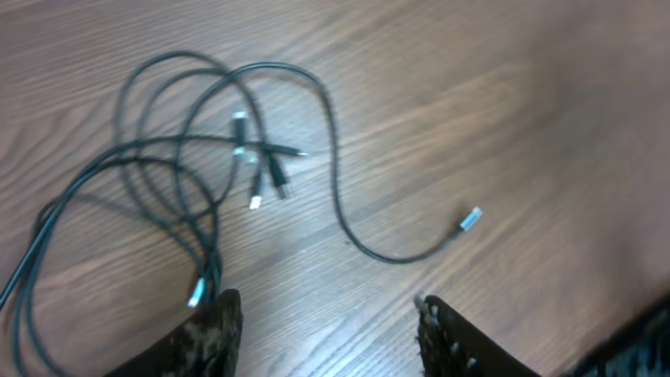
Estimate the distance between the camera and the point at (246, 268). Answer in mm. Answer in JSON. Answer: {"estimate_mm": 322}
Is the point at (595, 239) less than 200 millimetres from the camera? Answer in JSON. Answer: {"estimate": false}
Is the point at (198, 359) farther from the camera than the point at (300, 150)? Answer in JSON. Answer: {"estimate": false}
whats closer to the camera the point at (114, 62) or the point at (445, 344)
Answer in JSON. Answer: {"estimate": "point at (445, 344)"}
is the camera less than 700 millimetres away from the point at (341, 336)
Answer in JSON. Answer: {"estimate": true}
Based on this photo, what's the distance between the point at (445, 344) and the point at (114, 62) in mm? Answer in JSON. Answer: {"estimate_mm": 345}
